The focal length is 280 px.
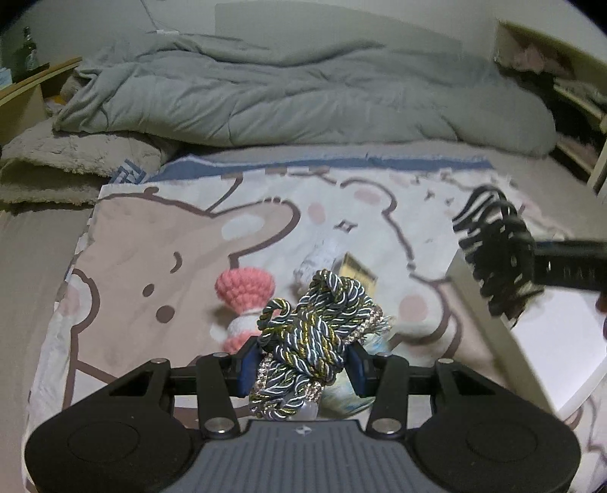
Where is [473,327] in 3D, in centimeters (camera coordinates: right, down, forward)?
(22.3, 6.6, 31.6)

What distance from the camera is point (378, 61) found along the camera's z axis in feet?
2.560

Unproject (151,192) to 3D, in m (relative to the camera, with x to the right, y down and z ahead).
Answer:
(-0.255, -0.144, 0.417)

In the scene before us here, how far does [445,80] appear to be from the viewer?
0.805 meters

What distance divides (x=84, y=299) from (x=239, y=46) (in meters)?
0.928

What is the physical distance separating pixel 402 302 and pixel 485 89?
1149 millimetres

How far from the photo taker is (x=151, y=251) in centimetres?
37.0

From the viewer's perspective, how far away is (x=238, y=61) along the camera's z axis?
2.199 ft

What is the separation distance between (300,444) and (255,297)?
9.00 inches

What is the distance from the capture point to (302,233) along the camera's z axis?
0.408 meters

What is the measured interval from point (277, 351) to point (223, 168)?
45.8 centimetres

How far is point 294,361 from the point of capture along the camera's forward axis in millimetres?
124

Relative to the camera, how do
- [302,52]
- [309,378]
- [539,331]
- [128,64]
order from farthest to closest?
[302,52] → [128,64] → [539,331] → [309,378]

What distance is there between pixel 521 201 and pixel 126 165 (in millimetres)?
891

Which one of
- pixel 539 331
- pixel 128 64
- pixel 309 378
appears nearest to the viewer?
pixel 309 378

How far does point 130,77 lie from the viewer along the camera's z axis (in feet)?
1.353

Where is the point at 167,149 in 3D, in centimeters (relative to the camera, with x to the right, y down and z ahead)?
(-31.5, -29.8, 55.9)

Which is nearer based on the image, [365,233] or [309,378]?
[309,378]

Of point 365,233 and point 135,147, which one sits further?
point 135,147

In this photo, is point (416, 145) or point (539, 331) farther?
point (416, 145)

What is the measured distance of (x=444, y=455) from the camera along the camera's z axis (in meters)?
0.046

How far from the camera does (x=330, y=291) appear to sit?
0.457 ft

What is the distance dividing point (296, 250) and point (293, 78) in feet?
2.034
